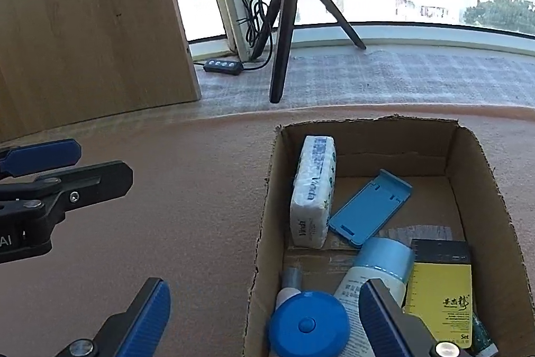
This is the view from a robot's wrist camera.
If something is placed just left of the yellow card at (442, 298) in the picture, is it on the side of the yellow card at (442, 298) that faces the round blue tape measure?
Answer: yes
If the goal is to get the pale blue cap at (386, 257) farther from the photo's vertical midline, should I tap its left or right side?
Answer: left
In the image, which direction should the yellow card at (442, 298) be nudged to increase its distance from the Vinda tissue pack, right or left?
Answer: right
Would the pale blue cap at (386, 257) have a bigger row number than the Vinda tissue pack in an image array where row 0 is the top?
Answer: yes
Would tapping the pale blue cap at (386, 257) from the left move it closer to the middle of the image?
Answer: no
